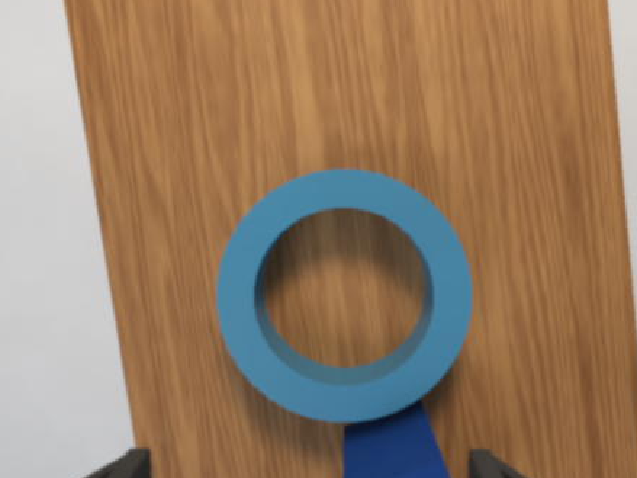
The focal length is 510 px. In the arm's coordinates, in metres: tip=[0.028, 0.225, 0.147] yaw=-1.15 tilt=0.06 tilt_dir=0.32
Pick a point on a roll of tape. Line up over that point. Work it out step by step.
Roll of tape: pixel (324, 381)
Going straight down, the gripper lands at: (328, 335)
Error right in the picture ≈ -0.001 m
Error up in the picture ≈ -0.015 m
Picture right, in the arm's axes = (cos(yaw), sin(yaw)) = (cos(-1.15), sin(-1.15)) = (0.408, -0.913)
Picture up, in the arm's axes = (-sin(yaw), cos(yaw)) = (0.913, 0.408)
Move = error right × picture right + error up × picture up = -0.001 × (0.408, -0.913) + (-0.015) × (0.913, 0.408) = (-0.014, -0.005) m
Target = tip + move = (0.028, 0.225) + (-0.014, -0.005) = (0.014, 0.220) m
Distance to move = √((-0.014)² + (-0.005)²) = 0.015 m
Lined up to begin with (within 0.02 m)? 0.015 < 0.02, so yes
